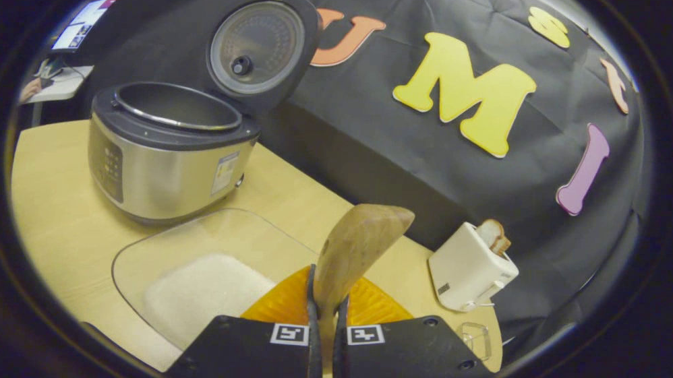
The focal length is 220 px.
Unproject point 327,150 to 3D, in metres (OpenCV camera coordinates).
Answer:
(-0.026, -0.130, 0.648)

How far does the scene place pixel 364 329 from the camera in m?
0.069

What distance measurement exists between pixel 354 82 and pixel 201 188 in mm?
557

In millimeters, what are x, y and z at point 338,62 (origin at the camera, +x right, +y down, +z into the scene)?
(13, -462, 606)

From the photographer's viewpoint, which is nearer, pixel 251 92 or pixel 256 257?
pixel 256 257

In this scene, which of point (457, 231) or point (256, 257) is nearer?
point (256, 257)

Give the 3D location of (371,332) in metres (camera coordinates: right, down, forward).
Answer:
(0.015, 0.062, 0.066)

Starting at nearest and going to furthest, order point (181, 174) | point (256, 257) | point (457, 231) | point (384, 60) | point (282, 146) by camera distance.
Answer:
point (181, 174), point (256, 257), point (457, 231), point (384, 60), point (282, 146)

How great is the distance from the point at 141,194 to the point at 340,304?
232mm

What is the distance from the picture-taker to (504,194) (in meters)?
0.456

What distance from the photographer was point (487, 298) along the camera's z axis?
0.296m

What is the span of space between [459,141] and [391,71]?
0.299 meters

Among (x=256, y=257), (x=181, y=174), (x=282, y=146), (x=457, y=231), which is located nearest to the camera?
(x=181, y=174)

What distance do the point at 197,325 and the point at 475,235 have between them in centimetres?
50.7

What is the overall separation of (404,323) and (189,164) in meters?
0.236

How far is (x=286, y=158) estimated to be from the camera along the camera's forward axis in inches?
28.02

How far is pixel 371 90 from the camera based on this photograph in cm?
57.9

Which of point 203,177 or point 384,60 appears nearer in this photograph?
point 203,177

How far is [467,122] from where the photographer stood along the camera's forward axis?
48.1cm

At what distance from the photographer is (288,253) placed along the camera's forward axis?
32.5 cm

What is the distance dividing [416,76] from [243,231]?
2.002ft

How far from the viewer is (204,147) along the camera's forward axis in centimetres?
19.5

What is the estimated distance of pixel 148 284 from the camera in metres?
0.146
